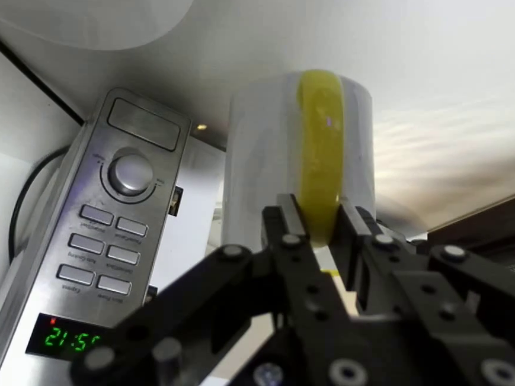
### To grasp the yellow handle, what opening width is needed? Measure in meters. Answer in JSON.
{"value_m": 0.015}

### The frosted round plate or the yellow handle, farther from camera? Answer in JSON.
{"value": "frosted round plate"}

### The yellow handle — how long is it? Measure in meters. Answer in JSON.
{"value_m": 0.072}

